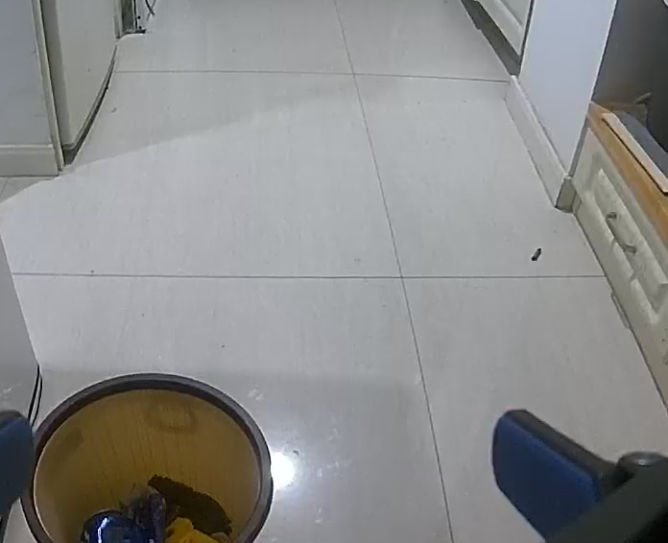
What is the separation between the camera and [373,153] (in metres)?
1.561

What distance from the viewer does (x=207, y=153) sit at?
1.514m

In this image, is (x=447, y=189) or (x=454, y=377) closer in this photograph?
(x=454, y=377)

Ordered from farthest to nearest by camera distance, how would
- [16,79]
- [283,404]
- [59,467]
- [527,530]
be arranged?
[16,79] > [283,404] > [527,530] > [59,467]

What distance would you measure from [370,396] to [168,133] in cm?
82.3

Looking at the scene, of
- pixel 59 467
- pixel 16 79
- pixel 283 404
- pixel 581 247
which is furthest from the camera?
pixel 581 247

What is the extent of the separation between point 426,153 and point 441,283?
417 mm

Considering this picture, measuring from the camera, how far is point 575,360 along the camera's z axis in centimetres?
115.2

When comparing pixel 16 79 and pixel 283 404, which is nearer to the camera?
pixel 283 404

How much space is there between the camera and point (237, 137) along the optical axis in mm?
1567

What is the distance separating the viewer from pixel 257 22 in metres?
2.062

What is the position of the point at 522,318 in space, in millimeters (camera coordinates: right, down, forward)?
(329, 82, 1220)

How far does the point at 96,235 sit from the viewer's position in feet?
4.224

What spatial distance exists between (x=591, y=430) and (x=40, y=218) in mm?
1066

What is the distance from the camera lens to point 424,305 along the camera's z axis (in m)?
1.220

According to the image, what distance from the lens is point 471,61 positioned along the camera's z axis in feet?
6.450

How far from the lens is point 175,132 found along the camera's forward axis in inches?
61.70

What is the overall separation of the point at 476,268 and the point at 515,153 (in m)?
0.435

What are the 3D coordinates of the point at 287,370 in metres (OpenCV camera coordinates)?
(-0.070, 0.153, 1.093)

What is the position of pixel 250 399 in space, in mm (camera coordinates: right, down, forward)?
(-122, 190, 1045)

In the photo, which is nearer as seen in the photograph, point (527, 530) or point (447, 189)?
point (527, 530)

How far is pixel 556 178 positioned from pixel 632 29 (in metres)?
0.374

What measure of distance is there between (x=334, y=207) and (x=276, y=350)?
1.273ft
